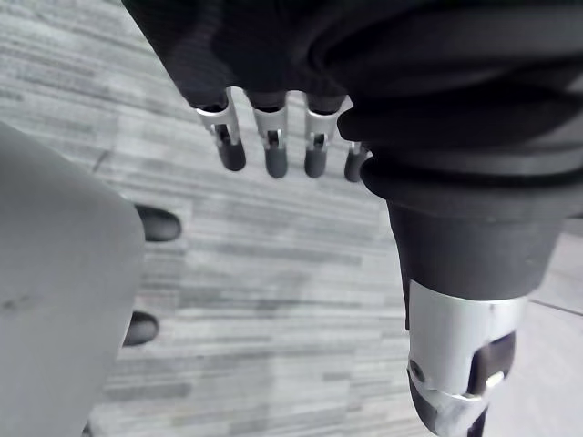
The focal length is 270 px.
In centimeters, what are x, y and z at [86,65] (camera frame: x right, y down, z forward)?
(-37.2, -28.5, 48.2)

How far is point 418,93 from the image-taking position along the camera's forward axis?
0.155 feet

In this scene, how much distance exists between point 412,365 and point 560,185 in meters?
0.055

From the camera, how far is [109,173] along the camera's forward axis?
517mm

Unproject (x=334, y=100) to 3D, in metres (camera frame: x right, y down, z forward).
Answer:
(0.014, -0.049, 0.106)

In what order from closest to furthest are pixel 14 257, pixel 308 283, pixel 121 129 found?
pixel 14 257 < pixel 121 129 < pixel 308 283

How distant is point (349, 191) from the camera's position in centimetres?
73.8

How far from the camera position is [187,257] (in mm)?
596

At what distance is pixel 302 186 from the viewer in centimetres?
68.3

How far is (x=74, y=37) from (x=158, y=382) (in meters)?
0.680

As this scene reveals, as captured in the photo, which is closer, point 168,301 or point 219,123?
point 219,123

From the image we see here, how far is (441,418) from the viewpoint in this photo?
0.079 metres

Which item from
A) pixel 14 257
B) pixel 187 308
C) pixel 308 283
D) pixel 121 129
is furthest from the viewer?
pixel 308 283

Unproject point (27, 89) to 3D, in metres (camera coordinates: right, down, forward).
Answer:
(-0.455, -0.231, 0.456)

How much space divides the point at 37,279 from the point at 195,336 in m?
0.547

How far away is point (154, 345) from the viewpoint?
58.9 centimetres

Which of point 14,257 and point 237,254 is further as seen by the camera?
point 237,254

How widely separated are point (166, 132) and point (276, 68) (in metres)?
0.563

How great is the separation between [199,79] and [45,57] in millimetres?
596

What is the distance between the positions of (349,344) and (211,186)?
22.60 inches

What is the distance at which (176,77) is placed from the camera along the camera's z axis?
8.6 cm

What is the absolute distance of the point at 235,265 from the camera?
2.094 ft
